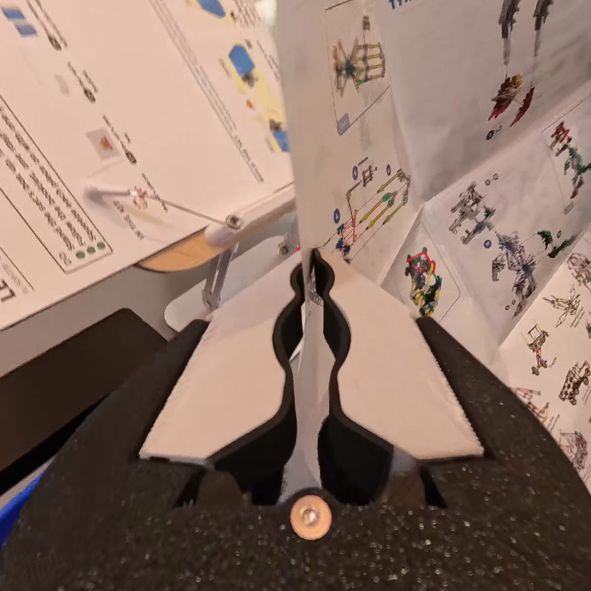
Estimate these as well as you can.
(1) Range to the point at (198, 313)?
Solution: Somewhere near 43.6 cm.
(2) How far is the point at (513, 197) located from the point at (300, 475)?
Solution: approx 28.1 cm
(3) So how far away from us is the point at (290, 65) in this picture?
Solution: 9.8 cm, roughly.
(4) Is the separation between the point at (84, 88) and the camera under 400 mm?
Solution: yes
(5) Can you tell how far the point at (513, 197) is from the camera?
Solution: Close to 24.5 cm.
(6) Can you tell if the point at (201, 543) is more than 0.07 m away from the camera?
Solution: no
